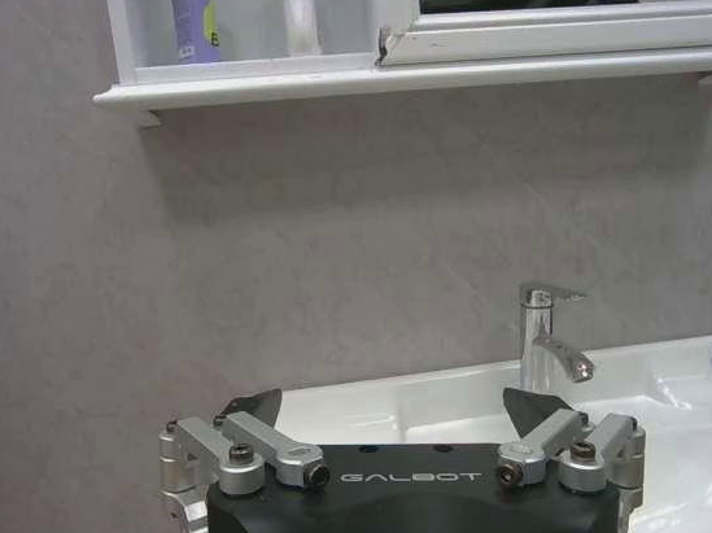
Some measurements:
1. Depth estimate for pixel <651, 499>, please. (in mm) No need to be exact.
Approximately 594 mm.
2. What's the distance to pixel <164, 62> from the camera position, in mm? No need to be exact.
Approximately 629 mm.
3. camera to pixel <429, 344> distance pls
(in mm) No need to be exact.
Approximately 706 mm.
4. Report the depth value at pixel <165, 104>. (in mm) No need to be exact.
Approximately 539 mm.
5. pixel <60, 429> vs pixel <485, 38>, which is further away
Pixel <60, 429>.
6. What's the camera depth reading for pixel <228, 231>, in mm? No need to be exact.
Approximately 664 mm.
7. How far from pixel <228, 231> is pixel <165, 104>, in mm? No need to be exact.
Approximately 179 mm.
